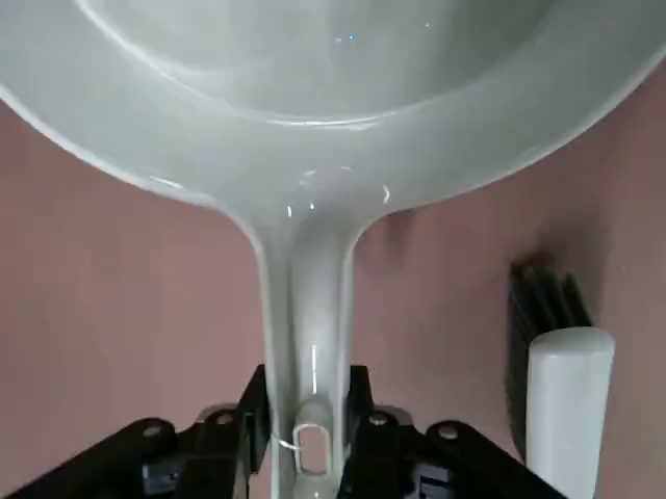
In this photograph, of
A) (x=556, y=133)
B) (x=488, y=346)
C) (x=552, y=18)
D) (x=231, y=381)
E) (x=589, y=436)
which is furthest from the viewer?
(x=231, y=381)

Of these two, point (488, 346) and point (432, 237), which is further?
point (488, 346)

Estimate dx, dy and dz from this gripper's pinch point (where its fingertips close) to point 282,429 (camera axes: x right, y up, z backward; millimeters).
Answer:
(-9, -8, 21)

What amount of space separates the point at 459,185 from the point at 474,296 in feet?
0.47

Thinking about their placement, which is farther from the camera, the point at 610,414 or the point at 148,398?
the point at 148,398

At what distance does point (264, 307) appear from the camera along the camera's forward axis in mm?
127

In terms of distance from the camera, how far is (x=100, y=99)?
0.13m

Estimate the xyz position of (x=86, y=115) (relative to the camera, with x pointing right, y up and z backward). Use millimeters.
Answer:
(-75, 43, -122)

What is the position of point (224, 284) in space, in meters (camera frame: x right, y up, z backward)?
(-0.070, -0.018, -0.255)

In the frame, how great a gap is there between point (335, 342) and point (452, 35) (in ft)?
0.38

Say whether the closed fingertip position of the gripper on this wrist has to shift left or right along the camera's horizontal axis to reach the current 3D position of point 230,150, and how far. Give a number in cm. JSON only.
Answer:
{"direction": "left", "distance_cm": 2.8}

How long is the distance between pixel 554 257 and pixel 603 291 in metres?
0.04

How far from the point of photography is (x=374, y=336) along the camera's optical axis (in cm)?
26.4

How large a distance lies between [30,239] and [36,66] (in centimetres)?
17.6

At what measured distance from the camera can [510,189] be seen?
0.21m

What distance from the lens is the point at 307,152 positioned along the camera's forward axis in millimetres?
145

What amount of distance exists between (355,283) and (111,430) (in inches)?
10.07

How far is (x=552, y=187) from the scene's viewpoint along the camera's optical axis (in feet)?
0.69

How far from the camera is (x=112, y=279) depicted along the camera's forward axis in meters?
0.26

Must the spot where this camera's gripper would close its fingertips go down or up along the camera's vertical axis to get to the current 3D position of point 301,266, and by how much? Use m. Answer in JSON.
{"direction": "up", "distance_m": 0.047}

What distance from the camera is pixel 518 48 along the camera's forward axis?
5.32 inches

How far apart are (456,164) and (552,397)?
140 millimetres

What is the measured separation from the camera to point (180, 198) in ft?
0.39

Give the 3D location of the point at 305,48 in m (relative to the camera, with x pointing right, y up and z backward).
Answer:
(-0.011, 0.077, -0.148)

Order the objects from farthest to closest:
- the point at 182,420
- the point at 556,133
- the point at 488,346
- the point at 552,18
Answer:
1. the point at 182,420
2. the point at 488,346
3. the point at 552,18
4. the point at 556,133

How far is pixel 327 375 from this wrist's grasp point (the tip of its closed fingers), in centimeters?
2.2
